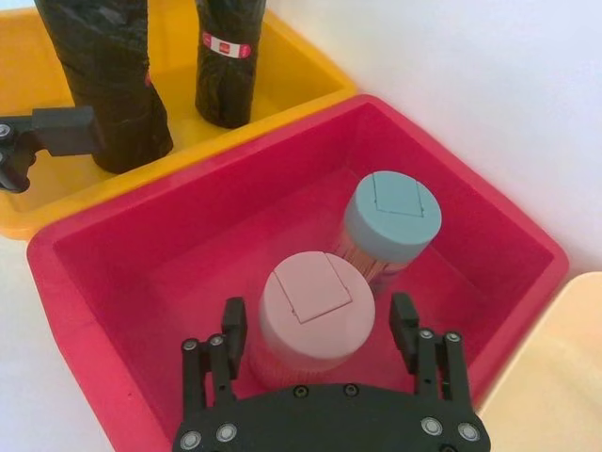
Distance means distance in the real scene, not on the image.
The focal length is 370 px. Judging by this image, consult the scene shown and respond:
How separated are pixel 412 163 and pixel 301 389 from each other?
0.632 ft

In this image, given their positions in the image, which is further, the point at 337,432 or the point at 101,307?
the point at 101,307

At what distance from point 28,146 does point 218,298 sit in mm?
133

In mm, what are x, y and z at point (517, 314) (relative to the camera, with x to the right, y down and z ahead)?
(112, 46, 190)

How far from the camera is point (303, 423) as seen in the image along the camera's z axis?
98mm

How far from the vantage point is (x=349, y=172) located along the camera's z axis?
0.30 meters

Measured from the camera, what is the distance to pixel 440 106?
9.90 inches

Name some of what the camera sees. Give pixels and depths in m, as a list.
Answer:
- blue-lidded jar (391, 217): 0.186 m
- pink-lidded jar (316, 301): 0.153 m
- garbage bag (104, 85): 0.197 m
- slimmer black roll (226, 67): 0.260 m
- red bin (122, 282): 0.214 m

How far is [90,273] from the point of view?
186mm

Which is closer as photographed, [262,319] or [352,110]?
[262,319]

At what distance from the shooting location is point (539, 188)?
231mm

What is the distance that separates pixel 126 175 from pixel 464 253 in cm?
21.9

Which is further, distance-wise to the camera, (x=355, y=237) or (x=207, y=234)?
(x=207, y=234)

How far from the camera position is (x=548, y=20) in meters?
0.19

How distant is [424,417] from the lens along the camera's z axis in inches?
3.88

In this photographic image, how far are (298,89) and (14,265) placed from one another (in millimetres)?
231

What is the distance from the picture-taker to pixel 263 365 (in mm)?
180

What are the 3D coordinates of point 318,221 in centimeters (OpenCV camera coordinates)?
(1.1, -0.3, 27.0)
